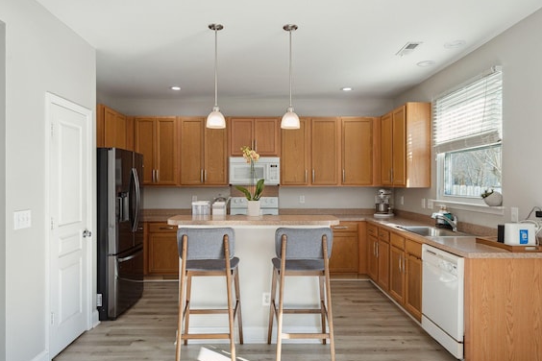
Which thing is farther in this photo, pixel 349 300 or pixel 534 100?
pixel 349 300

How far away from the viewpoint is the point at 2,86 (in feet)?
7.53

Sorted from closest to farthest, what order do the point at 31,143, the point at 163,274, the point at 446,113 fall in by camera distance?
the point at 31,143 < the point at 446,113 < the point at 163,274

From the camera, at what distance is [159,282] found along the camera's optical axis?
5.08 metres

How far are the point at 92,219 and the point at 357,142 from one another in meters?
3.68

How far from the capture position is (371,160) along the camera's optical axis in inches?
215

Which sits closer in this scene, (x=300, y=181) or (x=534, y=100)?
(x=534, y=100)

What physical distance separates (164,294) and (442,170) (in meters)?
3.63

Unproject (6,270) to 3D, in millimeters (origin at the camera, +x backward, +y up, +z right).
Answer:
(-2261, -557, -1640)

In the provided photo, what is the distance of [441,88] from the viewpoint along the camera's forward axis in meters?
4.22

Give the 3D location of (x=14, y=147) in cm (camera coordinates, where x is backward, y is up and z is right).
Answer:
(-238, 21, -166)

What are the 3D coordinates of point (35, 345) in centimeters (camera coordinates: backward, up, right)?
(-256, -116, -166)

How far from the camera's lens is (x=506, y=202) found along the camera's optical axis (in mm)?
3119

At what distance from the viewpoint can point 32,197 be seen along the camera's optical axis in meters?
2.57

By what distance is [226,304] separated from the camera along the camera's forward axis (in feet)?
10.4

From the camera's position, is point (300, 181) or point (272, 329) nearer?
point (272, 329)

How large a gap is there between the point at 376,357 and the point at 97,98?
477 cm

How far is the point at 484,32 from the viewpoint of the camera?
318 centimetres

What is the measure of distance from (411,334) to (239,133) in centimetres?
338

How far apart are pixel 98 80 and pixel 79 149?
1.78m

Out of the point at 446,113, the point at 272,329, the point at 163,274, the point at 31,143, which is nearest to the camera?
the point at 31,143

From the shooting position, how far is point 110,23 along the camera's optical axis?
3021 mm

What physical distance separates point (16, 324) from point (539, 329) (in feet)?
11.6
